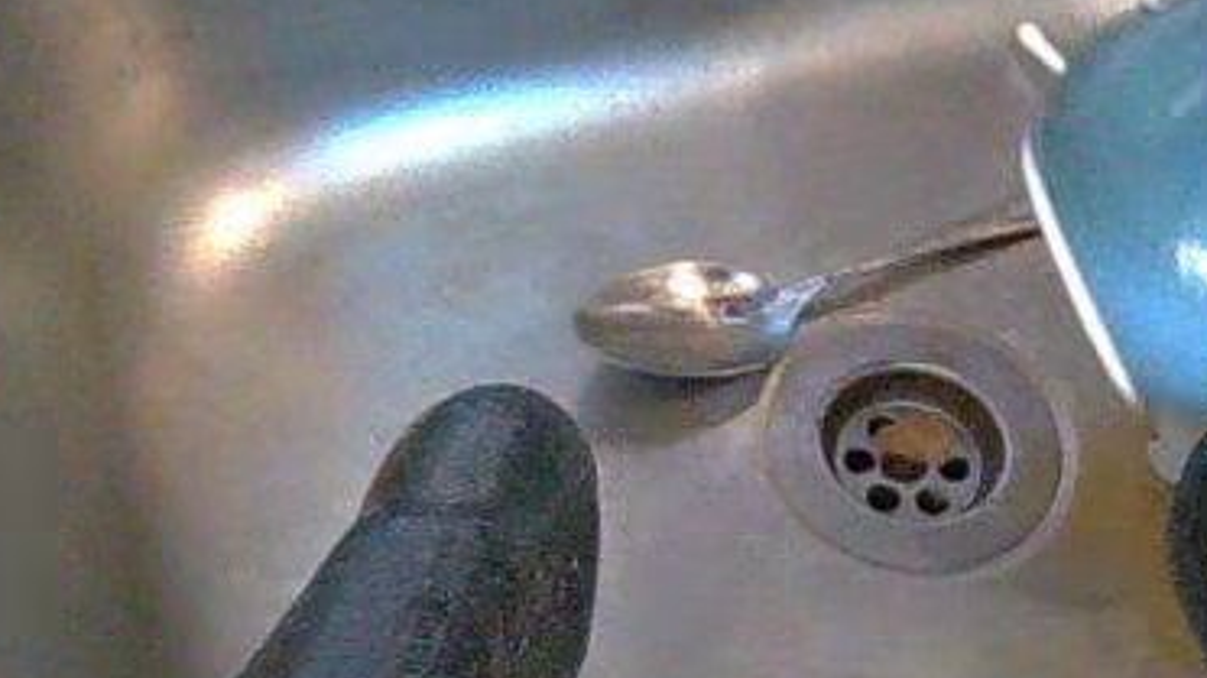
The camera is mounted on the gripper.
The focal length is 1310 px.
Can the hand, opened 0.045 m, get around the drain at pixel <910, 439>?
Nope.
